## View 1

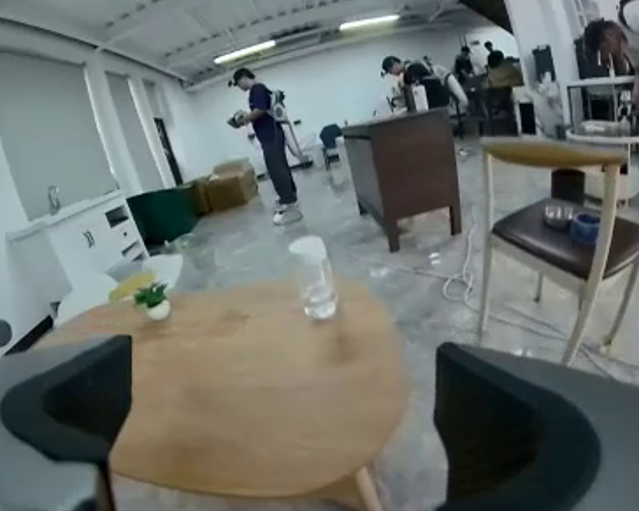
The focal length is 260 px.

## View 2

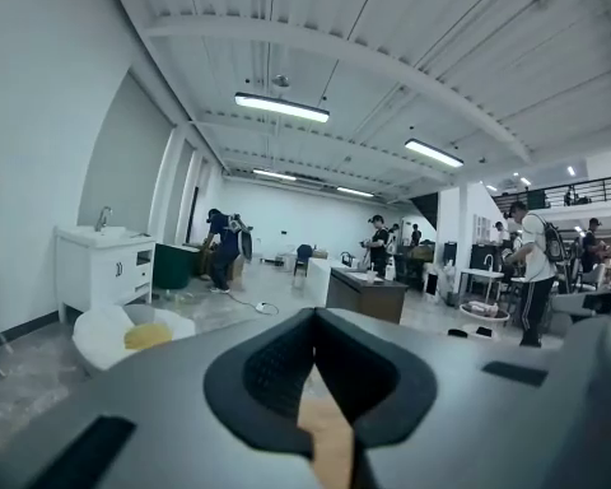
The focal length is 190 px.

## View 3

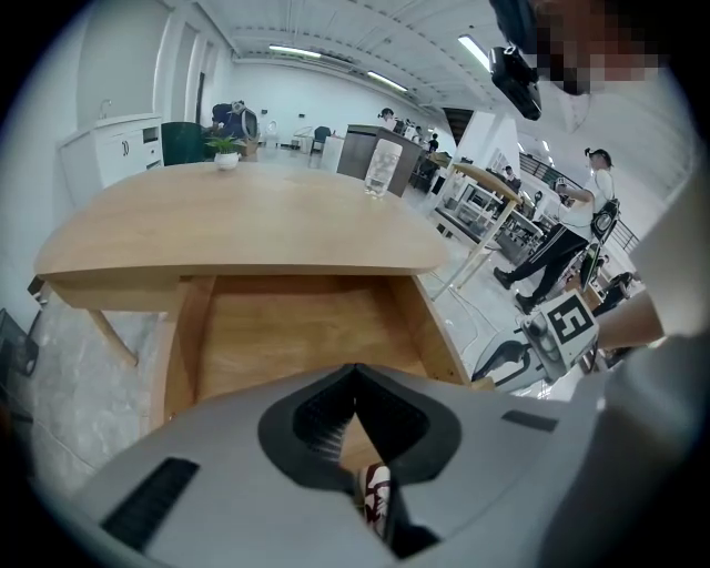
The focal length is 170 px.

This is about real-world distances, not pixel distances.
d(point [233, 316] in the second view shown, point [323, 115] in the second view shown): 2.64m.
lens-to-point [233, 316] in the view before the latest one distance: 2.21m.
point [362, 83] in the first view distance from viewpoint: 4.55m.
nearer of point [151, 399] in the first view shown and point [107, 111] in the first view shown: Point [151, 399] in the first view shown.
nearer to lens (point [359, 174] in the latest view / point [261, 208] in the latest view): Point [261, 208] in the latest view.
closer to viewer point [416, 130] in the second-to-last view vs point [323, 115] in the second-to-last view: Point [323, 115] in the second-to-last view.
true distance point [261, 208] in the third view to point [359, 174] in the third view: 1.39m.
